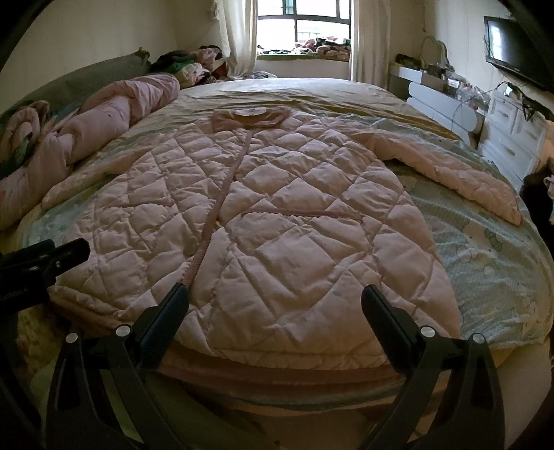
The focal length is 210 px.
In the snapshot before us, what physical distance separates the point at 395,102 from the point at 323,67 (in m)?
2.030

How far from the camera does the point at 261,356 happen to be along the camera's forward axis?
0.472 ft

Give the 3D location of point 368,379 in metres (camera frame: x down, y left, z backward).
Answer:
(0.125, -0.076, -0.130)

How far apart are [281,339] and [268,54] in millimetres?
3250

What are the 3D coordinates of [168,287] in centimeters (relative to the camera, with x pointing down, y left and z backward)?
(5.4, 9.7, -17.0)

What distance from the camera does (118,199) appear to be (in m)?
0.299

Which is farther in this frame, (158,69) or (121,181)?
(158,69)

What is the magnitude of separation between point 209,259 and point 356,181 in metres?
0.230

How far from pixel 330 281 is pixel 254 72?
2.950m

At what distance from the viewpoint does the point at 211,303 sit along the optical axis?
17.1cm

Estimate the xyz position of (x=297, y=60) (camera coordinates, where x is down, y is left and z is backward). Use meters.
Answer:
(-2.264, -0.290, -2.223)

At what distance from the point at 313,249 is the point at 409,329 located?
138mm

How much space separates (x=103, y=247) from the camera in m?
0.205

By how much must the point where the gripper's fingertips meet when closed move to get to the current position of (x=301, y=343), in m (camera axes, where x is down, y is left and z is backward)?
(0.051, -0.018, -0.014)

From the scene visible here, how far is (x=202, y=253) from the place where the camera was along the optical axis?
0.207m

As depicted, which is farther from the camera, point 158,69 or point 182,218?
point 158,69

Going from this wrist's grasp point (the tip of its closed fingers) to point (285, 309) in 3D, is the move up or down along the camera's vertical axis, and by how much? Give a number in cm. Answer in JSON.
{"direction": "down", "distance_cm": 2.9}

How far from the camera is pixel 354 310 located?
15.3cm

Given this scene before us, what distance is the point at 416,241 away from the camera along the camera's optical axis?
0.656 feet

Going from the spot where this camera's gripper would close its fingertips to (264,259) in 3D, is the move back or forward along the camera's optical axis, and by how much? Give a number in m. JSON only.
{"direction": "forward", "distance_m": 0.067}

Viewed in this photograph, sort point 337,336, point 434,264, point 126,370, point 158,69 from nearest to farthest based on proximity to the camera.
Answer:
point 126,370
point 337,336
point 434,264
point 158,69

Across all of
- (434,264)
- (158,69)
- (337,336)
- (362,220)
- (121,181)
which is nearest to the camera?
(337,336)

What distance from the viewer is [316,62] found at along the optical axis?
2208 mm

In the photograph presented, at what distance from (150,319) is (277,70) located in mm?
3147

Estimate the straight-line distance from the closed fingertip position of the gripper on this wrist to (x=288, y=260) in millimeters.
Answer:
64

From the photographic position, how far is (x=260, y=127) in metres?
0.502

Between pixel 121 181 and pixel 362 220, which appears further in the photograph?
pixel 121 181
